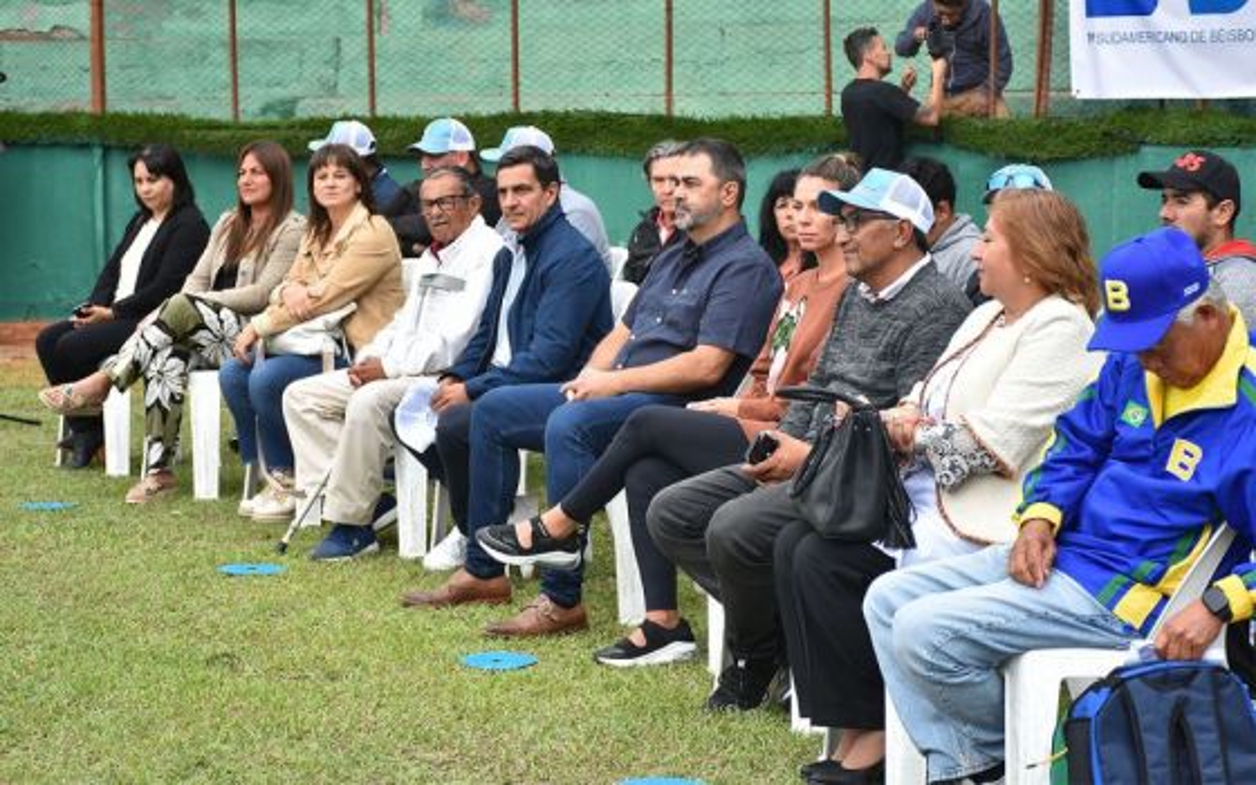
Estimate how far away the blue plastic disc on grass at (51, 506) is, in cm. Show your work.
Edge pixels: (21, 506), (74, 506)
Physical size ~ 20.8 cm
Apparent size = 74 - 21 = 53 px
Focal length ~ 2200 px
Depth = focal length * physical size / apparent size = 2200 * 20.8 / 53 = 863.4 cm
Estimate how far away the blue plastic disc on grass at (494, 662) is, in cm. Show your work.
Edge pixels: (460, 660), (537, 660)
Physical size ~ 20.7 cm
Apparent size = 537 - 460 = 77 px
Depth = focal length * physical size / apparent size = 2200 * 20.7 / 77 = 591.4 cm
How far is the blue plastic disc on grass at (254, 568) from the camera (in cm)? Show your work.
Edge pixels: (217, 569), (284, 569)
Physical size ~ 22.4 cm
Apparent size = 284 - 217 = 67 px
Depth = focal length * physical size / apparent size = 2200 * 22.4 / 67 = 735.5 cm
